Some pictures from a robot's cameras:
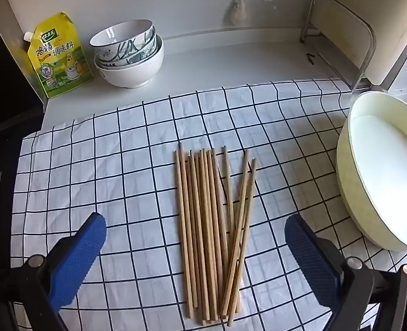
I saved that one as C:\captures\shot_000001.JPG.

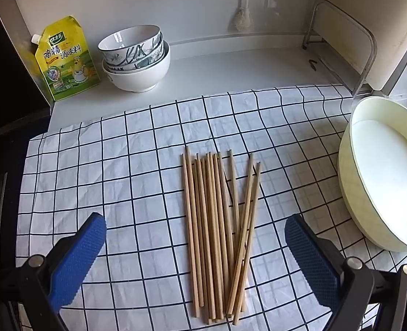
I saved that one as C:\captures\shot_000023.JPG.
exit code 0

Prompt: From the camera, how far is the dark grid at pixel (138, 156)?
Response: 13.8 in

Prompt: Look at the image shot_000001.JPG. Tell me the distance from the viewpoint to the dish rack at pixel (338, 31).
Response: 14.3 in

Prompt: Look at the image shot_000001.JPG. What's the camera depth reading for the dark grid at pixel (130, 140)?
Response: 13.8 in

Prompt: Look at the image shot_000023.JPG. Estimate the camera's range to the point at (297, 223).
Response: 4.0 in

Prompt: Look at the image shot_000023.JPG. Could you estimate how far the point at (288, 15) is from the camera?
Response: 17.1 in

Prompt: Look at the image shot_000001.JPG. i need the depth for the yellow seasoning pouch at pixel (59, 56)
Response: 14.4 in

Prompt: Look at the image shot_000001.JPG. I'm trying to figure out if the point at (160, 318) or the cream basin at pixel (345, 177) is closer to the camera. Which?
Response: the point at (160, 318)

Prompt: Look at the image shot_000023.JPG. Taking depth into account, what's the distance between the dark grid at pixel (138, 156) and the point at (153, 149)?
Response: 1.1 in

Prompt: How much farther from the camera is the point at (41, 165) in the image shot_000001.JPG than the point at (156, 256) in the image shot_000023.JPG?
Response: 2.1 in

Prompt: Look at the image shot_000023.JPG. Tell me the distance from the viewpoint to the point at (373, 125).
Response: 13.8 in

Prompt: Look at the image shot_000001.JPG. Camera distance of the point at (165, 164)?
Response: 13.0 in

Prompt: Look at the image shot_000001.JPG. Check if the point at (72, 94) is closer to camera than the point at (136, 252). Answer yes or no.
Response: no

